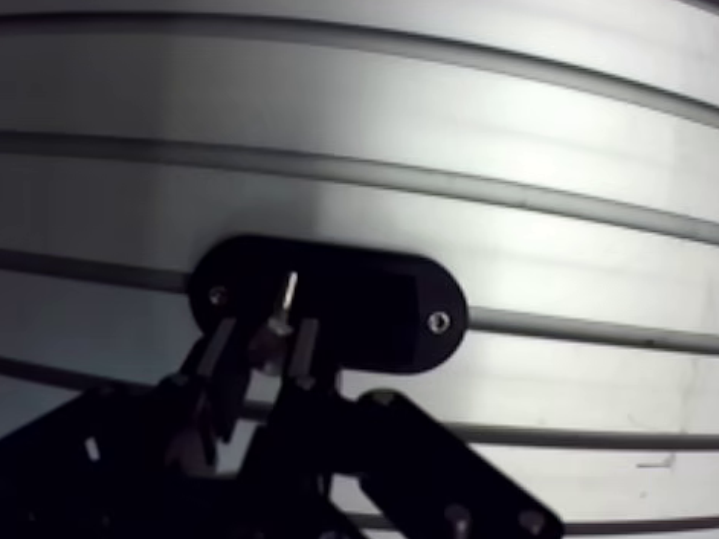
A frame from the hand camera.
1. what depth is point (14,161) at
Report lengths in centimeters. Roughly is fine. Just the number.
21
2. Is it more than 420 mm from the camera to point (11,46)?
Nope
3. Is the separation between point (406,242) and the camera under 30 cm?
Yep
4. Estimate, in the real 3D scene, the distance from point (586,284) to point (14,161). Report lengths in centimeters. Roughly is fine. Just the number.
24
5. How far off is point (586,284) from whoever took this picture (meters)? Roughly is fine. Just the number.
0.22
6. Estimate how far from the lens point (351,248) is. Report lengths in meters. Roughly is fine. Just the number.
0.22
